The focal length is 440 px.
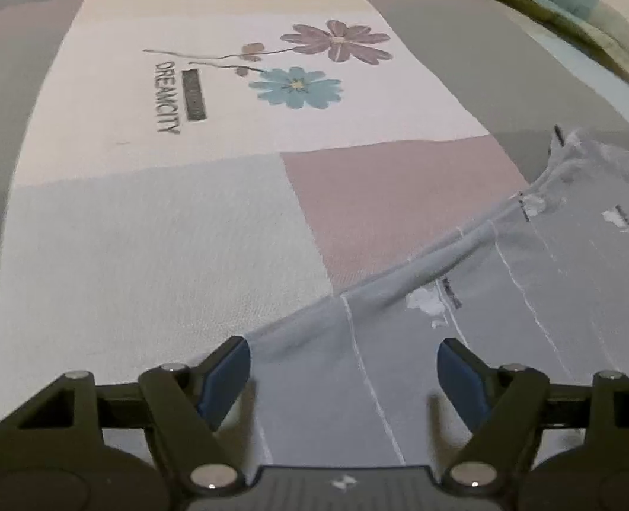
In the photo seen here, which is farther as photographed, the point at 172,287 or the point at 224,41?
the point at 224,41

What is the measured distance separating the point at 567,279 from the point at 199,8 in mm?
433

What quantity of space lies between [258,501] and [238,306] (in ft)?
0.487

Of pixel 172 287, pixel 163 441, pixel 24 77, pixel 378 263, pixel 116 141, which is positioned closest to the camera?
pixel 163 441

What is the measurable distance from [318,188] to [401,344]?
0.355 feet

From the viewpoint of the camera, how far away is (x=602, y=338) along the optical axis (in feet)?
0.680

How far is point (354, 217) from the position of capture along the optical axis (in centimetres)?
24.7

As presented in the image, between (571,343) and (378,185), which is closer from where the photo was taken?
(571,343)

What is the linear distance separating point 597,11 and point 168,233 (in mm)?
680

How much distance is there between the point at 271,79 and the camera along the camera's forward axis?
1.093 ft

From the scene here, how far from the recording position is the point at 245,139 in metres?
0.279

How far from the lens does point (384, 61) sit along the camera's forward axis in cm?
38.0

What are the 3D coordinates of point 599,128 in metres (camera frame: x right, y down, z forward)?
(0.295, -0.131, 0.374)

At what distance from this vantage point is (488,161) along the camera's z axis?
0.302 m

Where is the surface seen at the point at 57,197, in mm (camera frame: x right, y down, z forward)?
(-150, -32, 223)

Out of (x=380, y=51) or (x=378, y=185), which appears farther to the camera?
(x=380, y=51)

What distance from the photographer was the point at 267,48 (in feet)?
1.199

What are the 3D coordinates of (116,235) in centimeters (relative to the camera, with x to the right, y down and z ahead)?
(-10.4, -1.0, 21.5)

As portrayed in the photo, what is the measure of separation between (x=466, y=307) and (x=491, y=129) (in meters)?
0.188

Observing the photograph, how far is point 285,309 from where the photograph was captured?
0.663ft

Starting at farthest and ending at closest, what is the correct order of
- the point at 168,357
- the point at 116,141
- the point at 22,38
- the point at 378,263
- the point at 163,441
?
the point at 22,38
the point at 116,141
the point at 378,263
the point at 168,357
the point at 163,441

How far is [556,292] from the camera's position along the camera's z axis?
0.224 m

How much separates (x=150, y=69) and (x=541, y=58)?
18.04 inches
